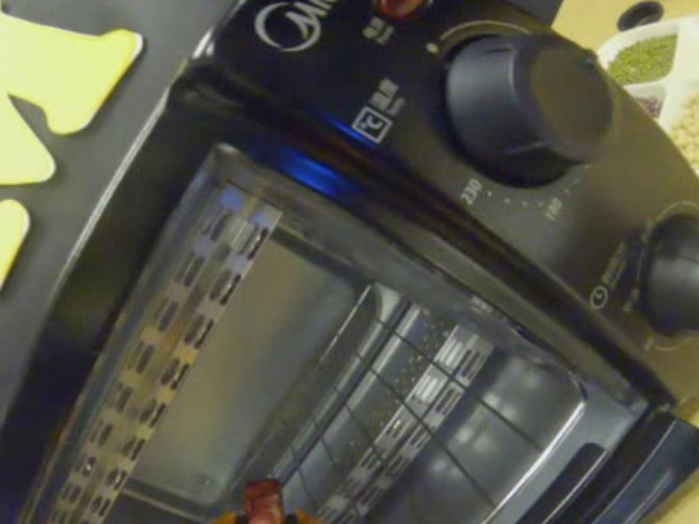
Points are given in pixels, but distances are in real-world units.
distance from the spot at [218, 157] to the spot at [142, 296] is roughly 3.6 cm
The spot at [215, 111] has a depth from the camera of 8.6 cm.
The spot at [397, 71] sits 8.7 cm from the camera.
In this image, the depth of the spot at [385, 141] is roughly 8.9 cm.
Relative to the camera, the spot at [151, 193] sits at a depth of 8.5 cm.
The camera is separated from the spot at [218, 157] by 9.0 cm.
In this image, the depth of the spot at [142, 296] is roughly 9.2 cm.
